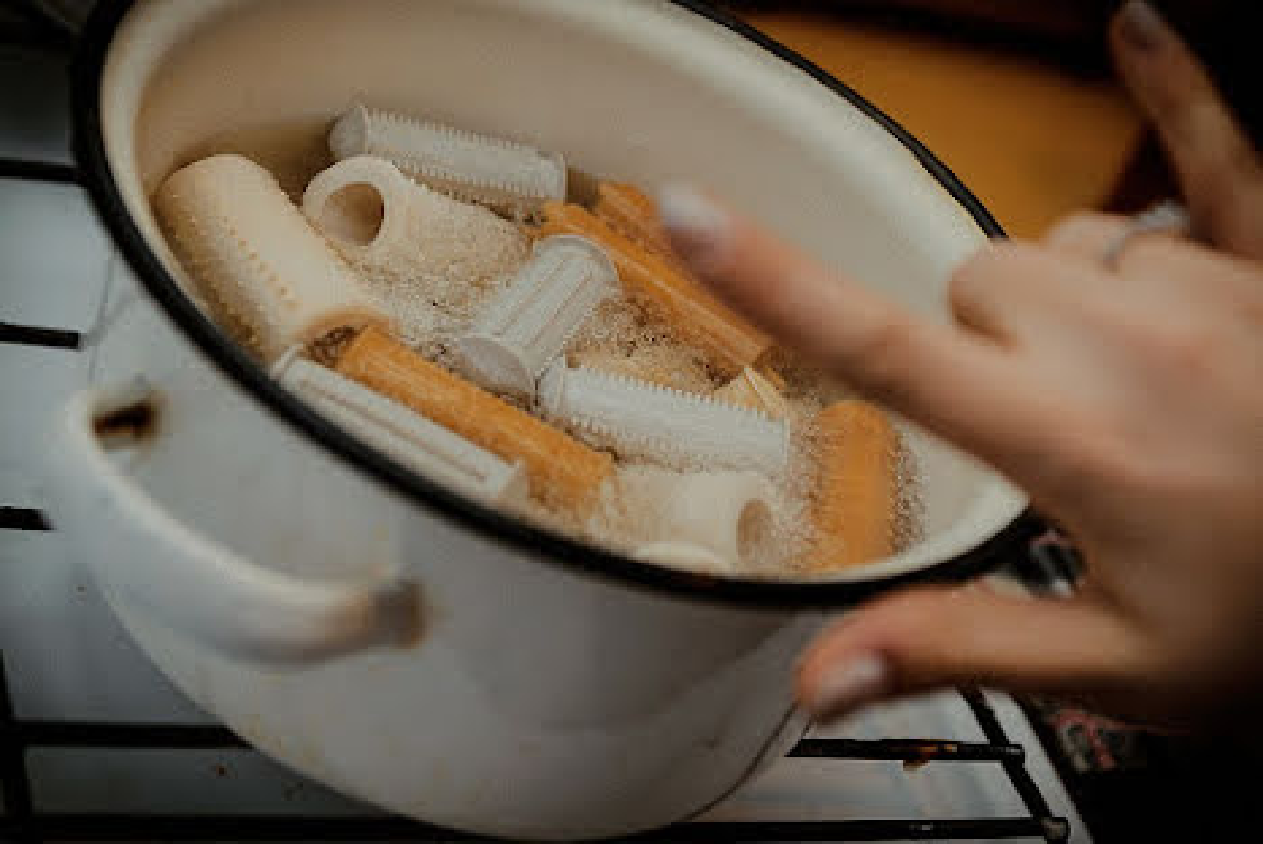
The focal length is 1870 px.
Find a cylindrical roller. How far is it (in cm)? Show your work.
Location: (480, 420)
Endpoints: (350, 344), (599, 488)
Size in pixels = √((599 − 350)² + (488 − 344)²) = 288 px
Physical size ≈ 6.7 cm
Distance from the camera = focal length × physical size / size in pixels = 1870 × 6.7 / 288 = 43.5 cm
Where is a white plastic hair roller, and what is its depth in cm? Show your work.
Location: (404, 434)
Endpoints: (277, 363), (523, 499)
Size in pixels = √((523 − 277)² + (499 − 363)²) = 281 px
Physical size ≈ 6.1 cm
Distance from the camera = focal length × physical size / size in pixels = 1870 × 6.1 / 281 = 40.6 cm
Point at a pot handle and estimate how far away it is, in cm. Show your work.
Location: (204, 564)
Endpoints: (50, 469), (404, 645)
Size in pixels = √((404 − 50)² + (645 − 469)²) = 395 px
Physical size ≈ 7.6 cm
Distance from the camera = focal length × physical size / size in pixels = 1870 × 7.6 / 395 = 36.0 cm
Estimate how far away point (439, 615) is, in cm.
37.2
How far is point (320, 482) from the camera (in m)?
0.363
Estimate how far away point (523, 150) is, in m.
0.534
